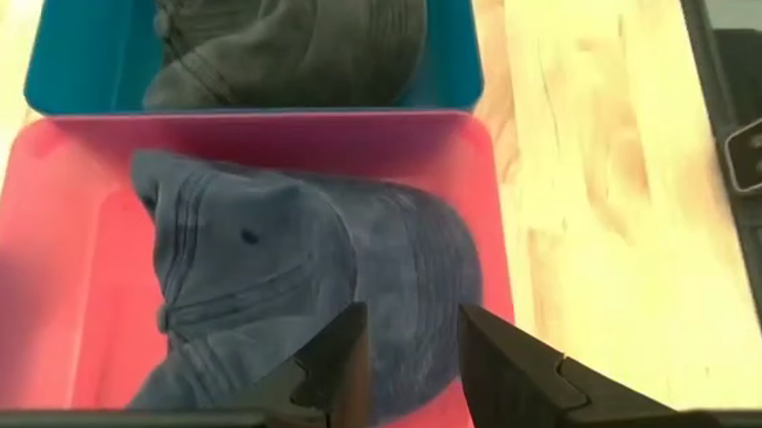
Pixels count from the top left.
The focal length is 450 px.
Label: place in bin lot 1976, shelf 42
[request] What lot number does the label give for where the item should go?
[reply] The label gives lot number 1976.
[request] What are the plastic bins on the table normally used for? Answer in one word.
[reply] Storage
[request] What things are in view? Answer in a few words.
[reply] Two bins, folded cloth items, a wooden table, gripper fingers and a dark object at the right edge.
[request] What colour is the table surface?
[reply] The table surface is a light yellowish wood colour.
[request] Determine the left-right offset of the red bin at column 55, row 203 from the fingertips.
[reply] 7.8 inches to the left
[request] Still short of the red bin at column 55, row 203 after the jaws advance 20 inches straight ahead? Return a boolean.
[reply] false
